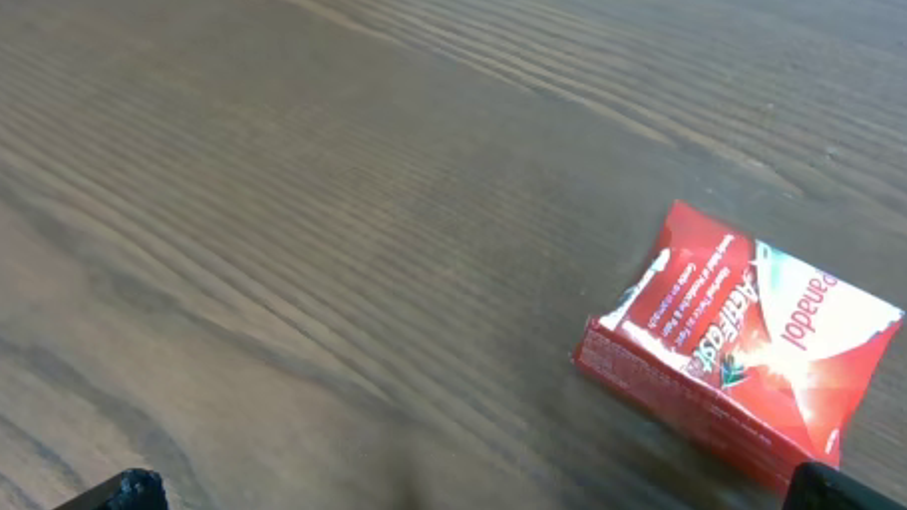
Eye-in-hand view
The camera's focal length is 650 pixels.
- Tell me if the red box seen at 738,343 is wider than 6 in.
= no
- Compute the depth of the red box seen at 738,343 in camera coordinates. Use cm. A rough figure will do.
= 20
